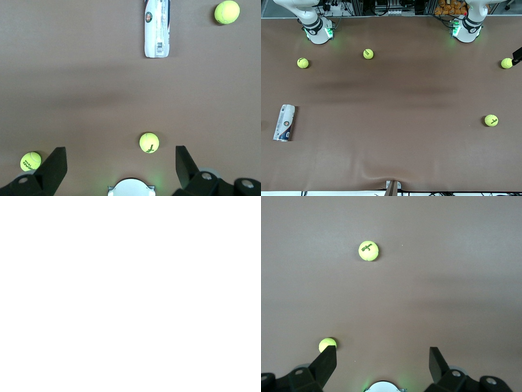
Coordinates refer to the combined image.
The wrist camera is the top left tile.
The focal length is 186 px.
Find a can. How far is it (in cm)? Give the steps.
Pixel: (158, 18)
Opposite edges: (144, 18), (169, 19)
Size in the image = √((169 − 144)² + (19 − 18)²) = 25 px
Real size ≈ 7.4 cm
Depth = focal length × real size ÷ size in the image = 186 × 7.4 ÷ 25 = 55.1 cm
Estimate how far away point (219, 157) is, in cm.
69.9
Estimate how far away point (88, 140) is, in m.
0.69
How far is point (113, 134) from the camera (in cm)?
68.4
